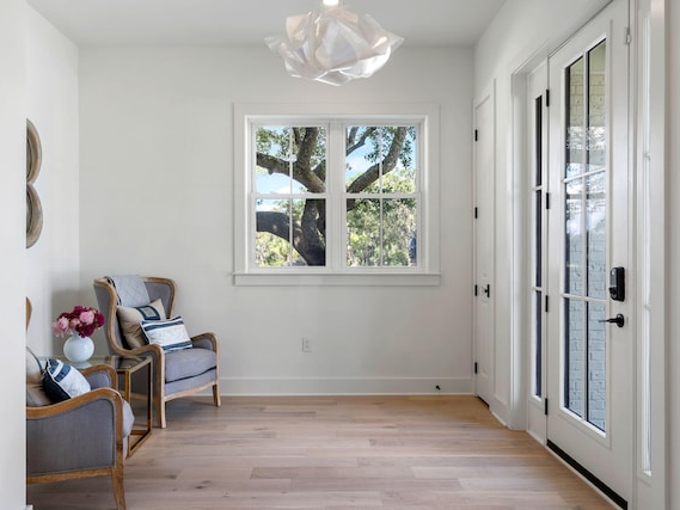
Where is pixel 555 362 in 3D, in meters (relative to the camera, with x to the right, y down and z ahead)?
(1.23, 0.62, 3.24)

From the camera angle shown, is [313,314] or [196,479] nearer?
[196,479]

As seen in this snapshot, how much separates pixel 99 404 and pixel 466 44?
3818mm

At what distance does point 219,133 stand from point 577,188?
290 centimetres

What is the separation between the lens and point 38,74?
4072 millimetres

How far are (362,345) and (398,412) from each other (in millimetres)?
721

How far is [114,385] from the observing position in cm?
307

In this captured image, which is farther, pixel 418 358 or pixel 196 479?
pixel 418 358

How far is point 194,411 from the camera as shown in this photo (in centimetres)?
424

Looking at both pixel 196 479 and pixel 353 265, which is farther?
pixel 353 265

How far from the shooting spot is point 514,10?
3.69 m

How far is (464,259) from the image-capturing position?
4.71 meters

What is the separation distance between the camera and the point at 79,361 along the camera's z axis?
3.40 m

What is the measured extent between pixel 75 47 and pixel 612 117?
4075 millimetres

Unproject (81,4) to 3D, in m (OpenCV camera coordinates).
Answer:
(-1.76, -1.71, 3.90)

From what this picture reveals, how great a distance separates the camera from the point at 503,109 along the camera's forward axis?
12.8ft

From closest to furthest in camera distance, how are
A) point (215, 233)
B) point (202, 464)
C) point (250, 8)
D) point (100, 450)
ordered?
point (100, 450) < point (202, 464) < point (250, 8) < point (215, 233)

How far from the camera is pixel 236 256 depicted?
4702mm

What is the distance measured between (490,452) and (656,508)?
1360 mm

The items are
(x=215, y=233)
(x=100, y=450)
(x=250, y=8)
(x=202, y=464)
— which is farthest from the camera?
(x=215, y=233)

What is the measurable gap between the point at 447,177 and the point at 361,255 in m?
0.96

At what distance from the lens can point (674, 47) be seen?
191cm

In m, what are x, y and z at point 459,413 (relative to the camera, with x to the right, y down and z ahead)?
(0.87, 1.16, 4.14)
